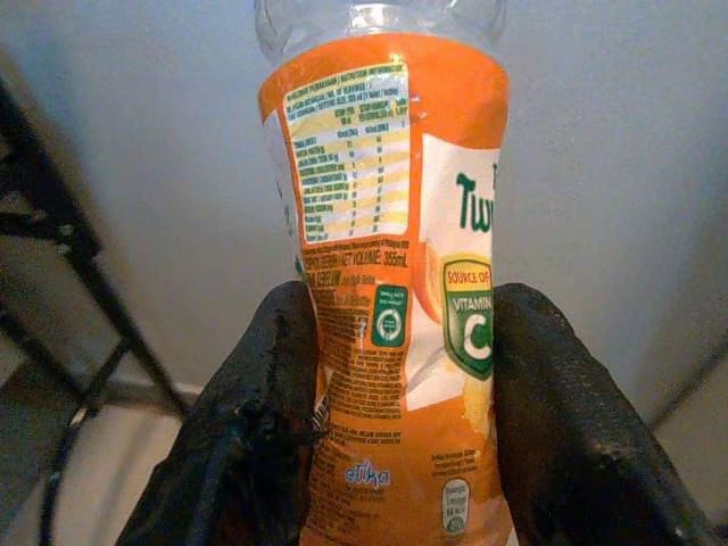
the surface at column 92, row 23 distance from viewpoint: 38.9 centimeters
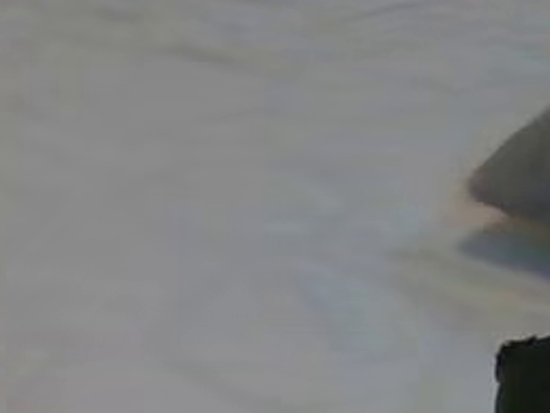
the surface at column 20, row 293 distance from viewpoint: 42.6 centimeters
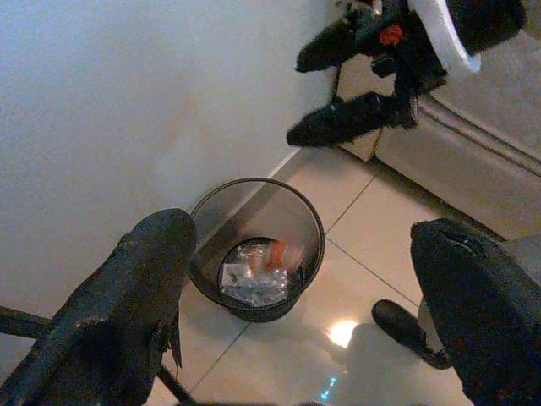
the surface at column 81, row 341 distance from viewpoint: 5.8 centimeters
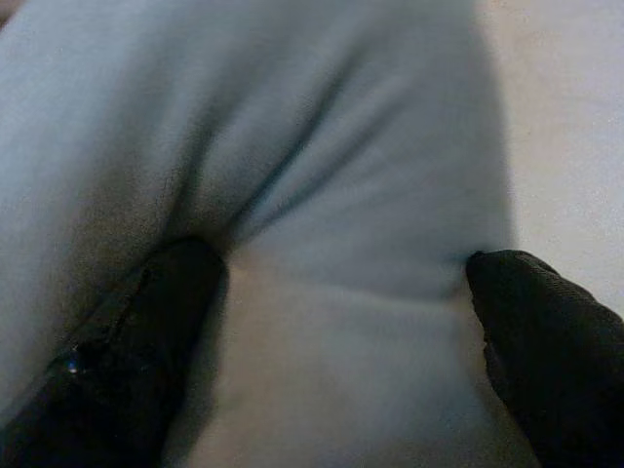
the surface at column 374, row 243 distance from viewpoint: 9.5 centimeters
